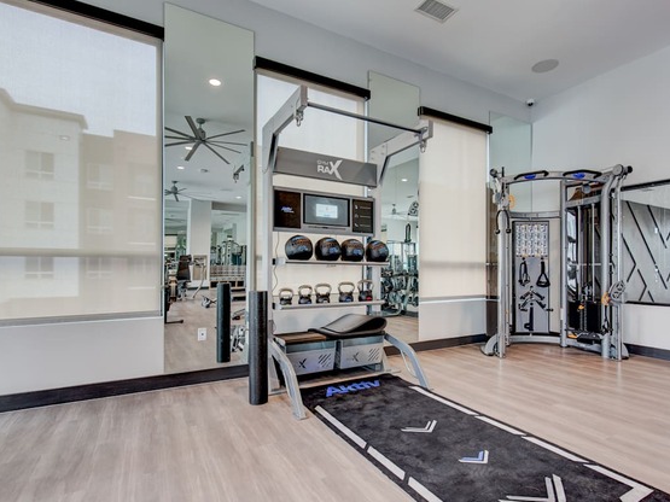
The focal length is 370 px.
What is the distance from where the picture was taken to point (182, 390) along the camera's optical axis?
3.48 meters

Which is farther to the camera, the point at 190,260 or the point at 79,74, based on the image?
the point at 190,260

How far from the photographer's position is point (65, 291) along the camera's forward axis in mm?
3210

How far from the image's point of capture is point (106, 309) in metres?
3.35

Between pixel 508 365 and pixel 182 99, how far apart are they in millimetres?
4502

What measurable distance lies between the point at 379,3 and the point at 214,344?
12.9 ft

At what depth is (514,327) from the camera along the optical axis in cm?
547

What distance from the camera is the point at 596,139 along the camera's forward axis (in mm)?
5186

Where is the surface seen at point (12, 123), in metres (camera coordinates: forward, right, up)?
(3.08, -2.55, 1.01)

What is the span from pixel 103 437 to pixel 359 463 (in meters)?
1.71

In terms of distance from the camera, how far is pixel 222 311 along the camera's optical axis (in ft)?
12.8

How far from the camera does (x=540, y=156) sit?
599cm

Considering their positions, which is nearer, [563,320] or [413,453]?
[413,453]

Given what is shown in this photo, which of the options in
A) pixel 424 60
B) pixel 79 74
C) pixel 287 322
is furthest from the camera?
pixel 424 60

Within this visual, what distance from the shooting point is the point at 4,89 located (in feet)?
10.0

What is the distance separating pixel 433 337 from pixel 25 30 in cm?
523

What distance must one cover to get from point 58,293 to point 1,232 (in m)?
0.61

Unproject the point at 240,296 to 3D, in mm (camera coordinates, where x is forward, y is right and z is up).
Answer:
(3972, -984, -476)

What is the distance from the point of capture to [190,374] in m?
3.61

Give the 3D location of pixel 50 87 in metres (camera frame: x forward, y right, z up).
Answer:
(3.19, -2.34, 1.35)

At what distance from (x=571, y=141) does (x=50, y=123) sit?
21.1ft

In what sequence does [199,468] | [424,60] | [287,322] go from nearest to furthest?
[199,468]
[287,322]
[424,60]

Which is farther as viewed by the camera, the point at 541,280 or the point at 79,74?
the point at 541,280
